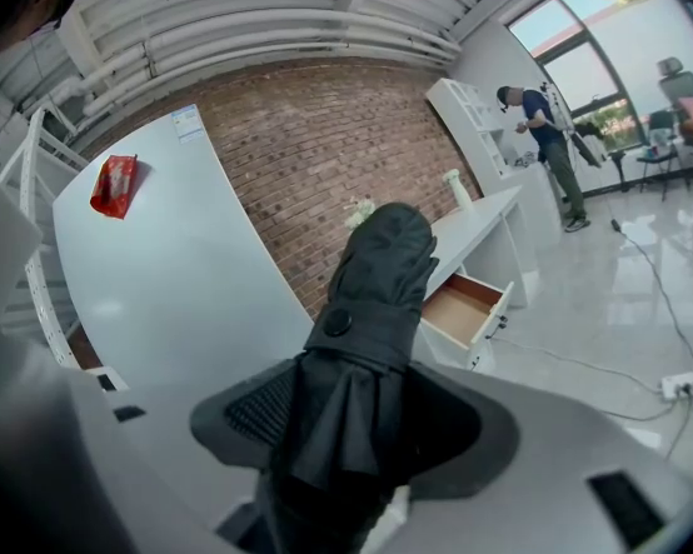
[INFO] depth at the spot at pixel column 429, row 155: 141.0 cm
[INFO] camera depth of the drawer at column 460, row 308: 71.5 cm
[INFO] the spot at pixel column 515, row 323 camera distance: 94.1 cm
